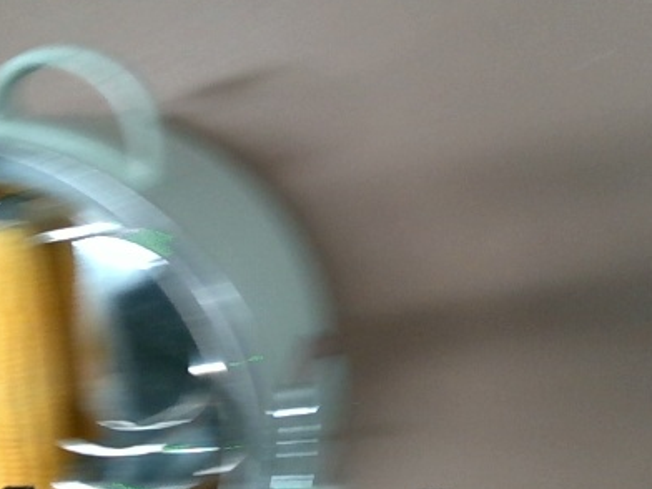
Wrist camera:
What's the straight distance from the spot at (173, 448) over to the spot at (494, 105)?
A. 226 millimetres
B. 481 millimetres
A. 226 millimetres
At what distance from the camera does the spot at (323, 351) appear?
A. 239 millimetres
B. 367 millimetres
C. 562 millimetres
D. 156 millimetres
B. 367 millimetres
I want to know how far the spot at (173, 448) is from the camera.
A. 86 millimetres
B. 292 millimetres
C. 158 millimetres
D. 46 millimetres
B. 292 millimetres
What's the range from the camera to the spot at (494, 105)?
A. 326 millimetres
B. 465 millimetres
A. 326 millimetres
